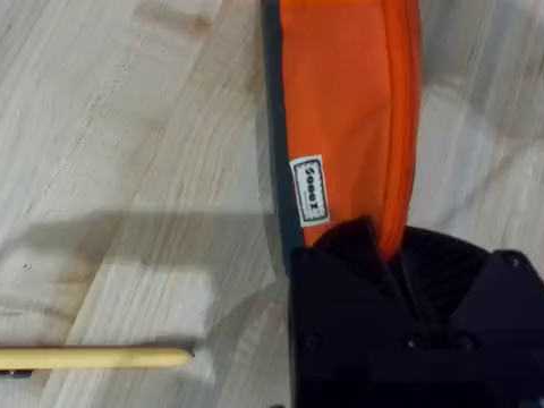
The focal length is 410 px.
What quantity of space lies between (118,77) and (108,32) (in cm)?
3.0

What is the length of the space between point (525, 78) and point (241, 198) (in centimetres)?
25.0

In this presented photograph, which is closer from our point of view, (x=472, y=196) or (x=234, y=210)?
(x=234, y=210)

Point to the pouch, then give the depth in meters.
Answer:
(342,108), 0.196 meters

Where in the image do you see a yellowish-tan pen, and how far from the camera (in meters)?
(65,359), 0.221 meters

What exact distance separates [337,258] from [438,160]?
176 millimetres

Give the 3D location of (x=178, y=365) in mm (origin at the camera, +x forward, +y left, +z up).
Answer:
(240, 54, -94)

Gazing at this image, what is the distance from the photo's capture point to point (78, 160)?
245 millimetres

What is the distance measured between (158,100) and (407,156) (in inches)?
6.30

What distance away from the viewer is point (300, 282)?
14.9cm

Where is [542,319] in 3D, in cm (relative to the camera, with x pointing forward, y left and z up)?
(13.4, -9.0, -3.8)

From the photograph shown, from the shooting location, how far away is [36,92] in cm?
24.5

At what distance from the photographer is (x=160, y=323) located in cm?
24.1

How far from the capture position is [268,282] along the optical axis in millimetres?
258

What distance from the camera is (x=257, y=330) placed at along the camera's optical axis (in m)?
0.252

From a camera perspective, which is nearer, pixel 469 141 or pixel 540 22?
pixel 469 141

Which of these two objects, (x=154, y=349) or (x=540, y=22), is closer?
(x=154, y=349)

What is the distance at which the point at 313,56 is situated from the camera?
0.205 meters

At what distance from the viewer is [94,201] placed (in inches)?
9.58
